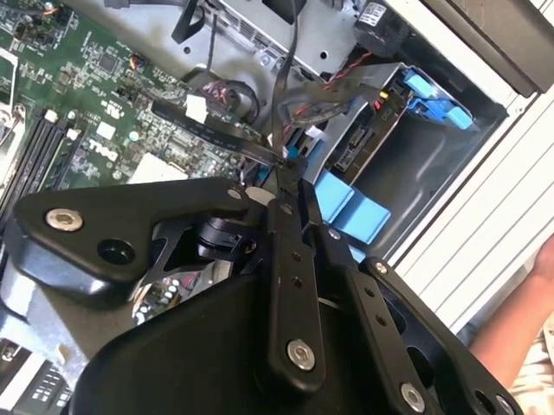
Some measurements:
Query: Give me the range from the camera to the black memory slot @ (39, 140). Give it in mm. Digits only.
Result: 291
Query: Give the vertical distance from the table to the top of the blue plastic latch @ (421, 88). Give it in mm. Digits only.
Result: 156
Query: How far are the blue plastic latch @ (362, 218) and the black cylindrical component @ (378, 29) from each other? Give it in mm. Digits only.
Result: 110
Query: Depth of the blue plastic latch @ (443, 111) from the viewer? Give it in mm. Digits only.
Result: 208
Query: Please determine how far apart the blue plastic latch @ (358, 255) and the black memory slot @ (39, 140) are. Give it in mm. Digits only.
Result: 281
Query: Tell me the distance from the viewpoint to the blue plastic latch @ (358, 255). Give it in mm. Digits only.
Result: 220
